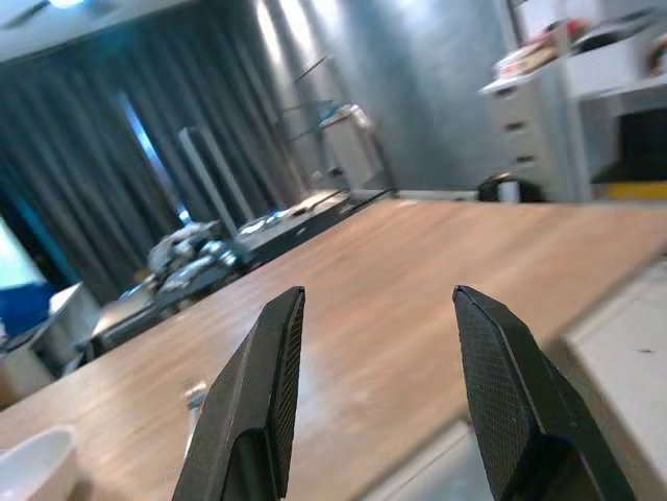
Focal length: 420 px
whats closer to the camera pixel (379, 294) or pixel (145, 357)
Closer: pixel (379, 294)

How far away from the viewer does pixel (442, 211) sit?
Its depth is about 76.2cm.

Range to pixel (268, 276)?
I'd estimate 87.2cm.

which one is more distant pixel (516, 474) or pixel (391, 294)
Pixel (391, 294) lies farther out.

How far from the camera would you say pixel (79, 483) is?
Its depth is about 42.5cm.

